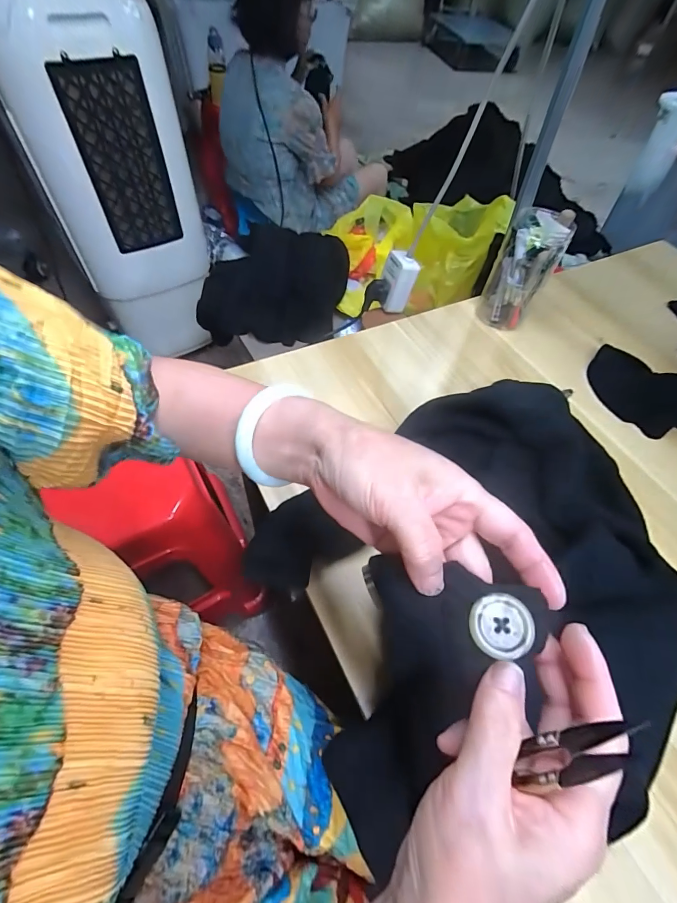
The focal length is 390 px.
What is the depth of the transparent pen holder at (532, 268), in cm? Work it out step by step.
Opposite edges: (552, 211), (495, 327)
Physical size ≈ 20.0 cm
Size in the image = √((552 - 495)² + (327 - 211)²) = 129 px
Distance from the camera = focal length · physical size / size in the image = 390 · 20.0 / 129 = 60.5 cm
